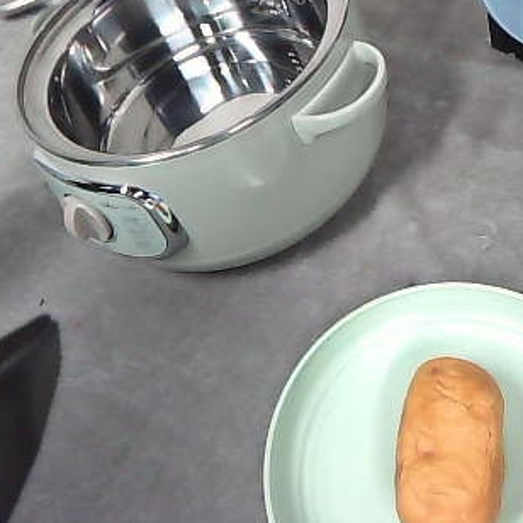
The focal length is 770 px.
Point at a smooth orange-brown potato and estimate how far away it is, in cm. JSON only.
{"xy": [449, 449], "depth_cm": 37.1}
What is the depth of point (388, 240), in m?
0.524
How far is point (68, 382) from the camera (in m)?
0.521
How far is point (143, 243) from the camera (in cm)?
49.2
